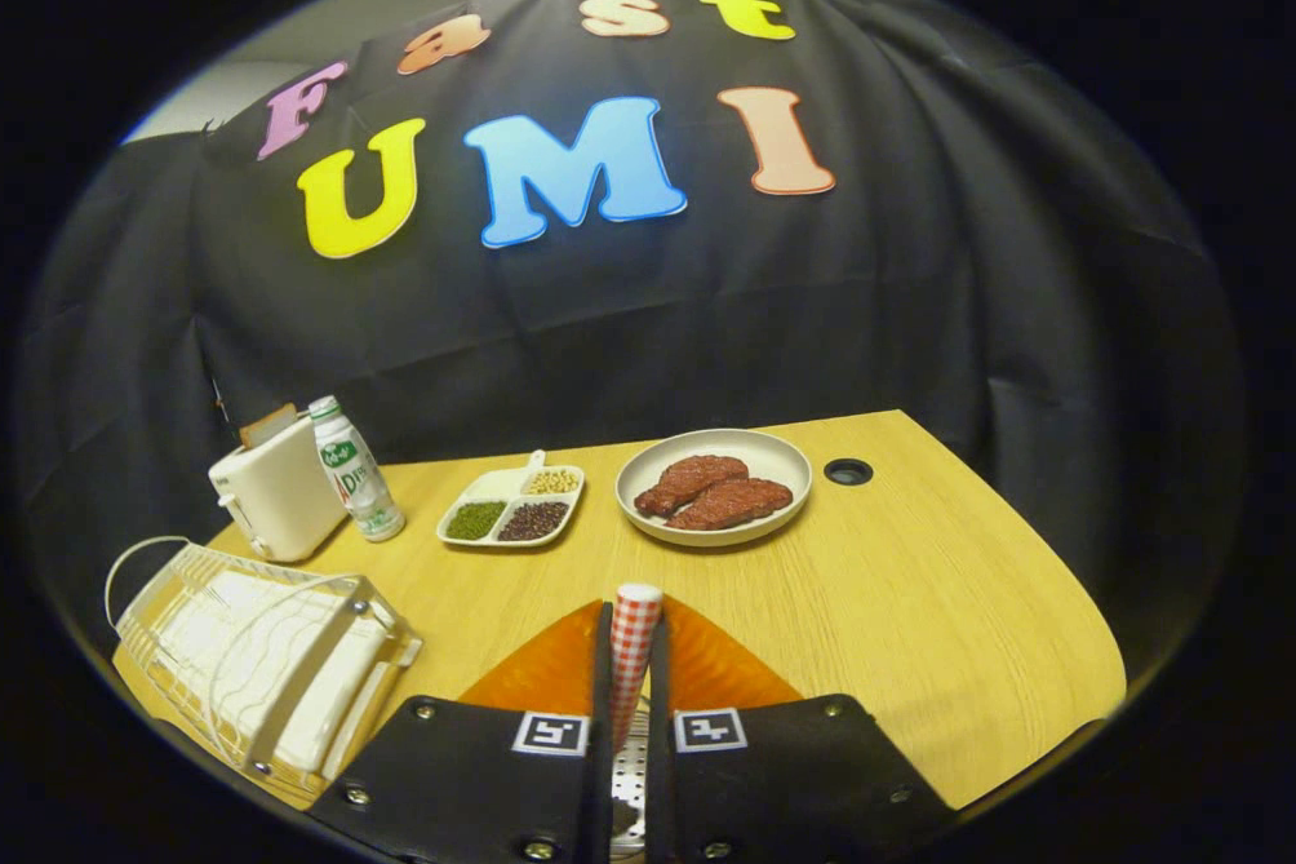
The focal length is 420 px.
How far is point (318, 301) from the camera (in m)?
0.604
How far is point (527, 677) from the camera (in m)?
0.086
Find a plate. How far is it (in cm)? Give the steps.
Position in the image: (769, 455)
Endpoints: (616, 487), (810, 487)
Size in the image = 810 - 616 = 194 px
Actual size ≈ 20.3 cm
Depth = focal length * actual size / size in the image = 420 * 20.3 / 194 = 43.9 cm
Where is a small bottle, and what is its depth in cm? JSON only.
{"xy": [345, 455], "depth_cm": 38.4}
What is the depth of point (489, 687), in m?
0.079
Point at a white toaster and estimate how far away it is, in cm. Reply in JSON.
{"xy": [282, 519], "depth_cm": 36.0}
